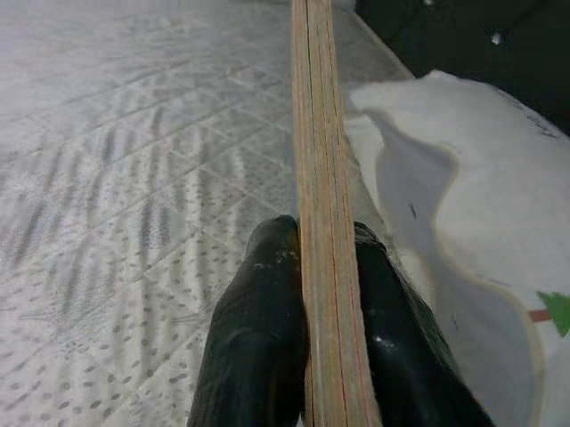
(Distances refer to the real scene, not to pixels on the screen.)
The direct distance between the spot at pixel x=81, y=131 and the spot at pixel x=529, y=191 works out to 66.4 cm.
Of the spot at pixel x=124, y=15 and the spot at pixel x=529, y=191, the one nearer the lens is the spot at pixel x=529, y=191.
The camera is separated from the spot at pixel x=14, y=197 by 49.3 cm.
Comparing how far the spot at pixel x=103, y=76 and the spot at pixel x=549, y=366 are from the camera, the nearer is the spot at pixel x=549, y=366.
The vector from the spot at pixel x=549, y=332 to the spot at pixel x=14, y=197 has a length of 64.5 cm.
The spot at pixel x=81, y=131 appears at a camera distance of 61.1 cm.
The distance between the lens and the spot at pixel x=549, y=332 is 32.7 cm.
